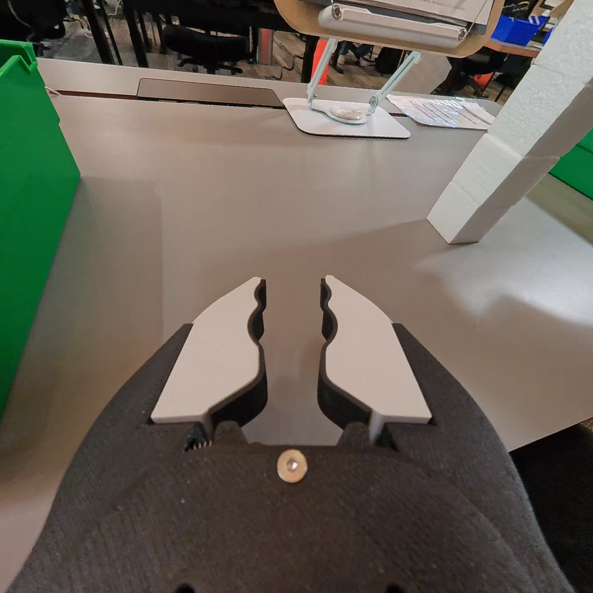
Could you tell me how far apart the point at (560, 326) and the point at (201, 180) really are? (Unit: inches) About 16.0 inches, straight-line.
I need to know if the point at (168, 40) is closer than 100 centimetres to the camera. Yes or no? no
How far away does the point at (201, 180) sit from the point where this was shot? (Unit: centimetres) 29.9 centimetres from the camera.
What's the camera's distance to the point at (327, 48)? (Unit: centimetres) Roughly 37.3 centimetres from the viewpoint.
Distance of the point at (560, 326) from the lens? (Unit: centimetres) The depth is 23.5 centimetres.
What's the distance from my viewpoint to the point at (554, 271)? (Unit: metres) I'd estimate 0.285 metres.
